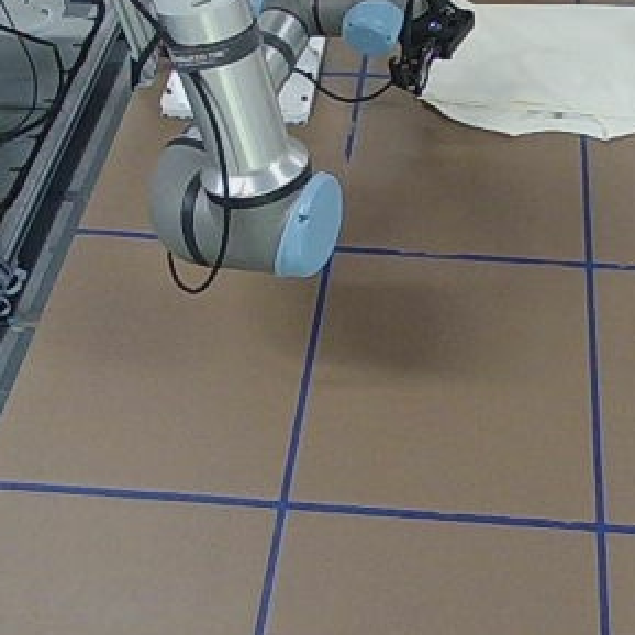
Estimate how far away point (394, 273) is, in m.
1.226
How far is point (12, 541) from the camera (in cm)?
99.6
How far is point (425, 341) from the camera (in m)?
1.159
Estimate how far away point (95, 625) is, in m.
0.942
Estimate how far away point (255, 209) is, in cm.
83.2
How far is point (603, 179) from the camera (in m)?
1.344
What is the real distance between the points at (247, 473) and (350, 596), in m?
0.208
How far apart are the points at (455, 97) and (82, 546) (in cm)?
91.6
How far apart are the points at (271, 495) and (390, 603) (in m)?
0.202
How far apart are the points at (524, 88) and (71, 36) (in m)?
1.862
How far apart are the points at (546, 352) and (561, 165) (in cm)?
36.0
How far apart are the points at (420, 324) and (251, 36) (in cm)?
53.5
